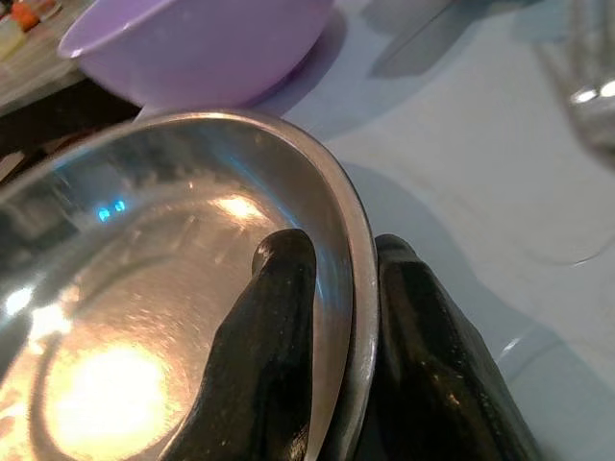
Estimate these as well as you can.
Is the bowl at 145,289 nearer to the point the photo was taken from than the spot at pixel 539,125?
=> no
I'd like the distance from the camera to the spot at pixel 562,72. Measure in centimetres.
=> 12.8 cm
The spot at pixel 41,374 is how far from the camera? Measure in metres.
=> 0.141 m
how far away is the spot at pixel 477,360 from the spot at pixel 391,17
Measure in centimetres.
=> 19.2 cm
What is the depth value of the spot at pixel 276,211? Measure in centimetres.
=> 14.2 cm
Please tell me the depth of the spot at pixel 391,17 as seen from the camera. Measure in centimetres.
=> 20.3 cm
